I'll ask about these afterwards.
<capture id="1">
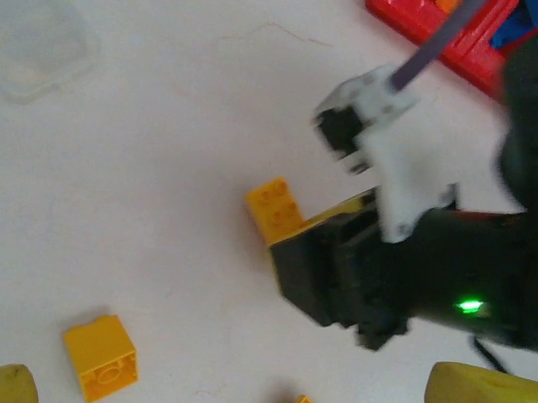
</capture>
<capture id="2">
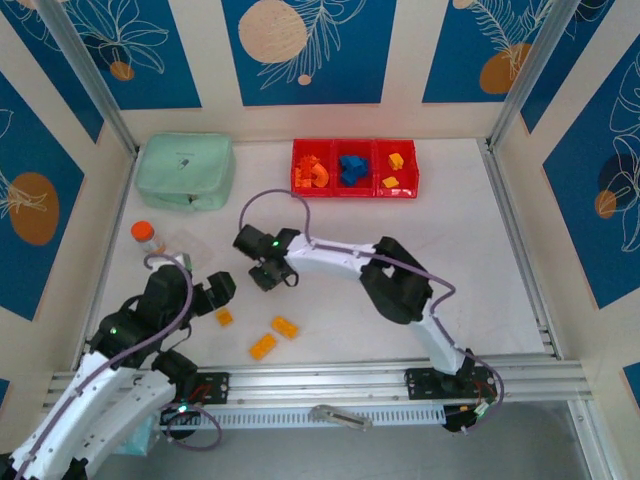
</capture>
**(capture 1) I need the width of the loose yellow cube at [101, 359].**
0.032 metres

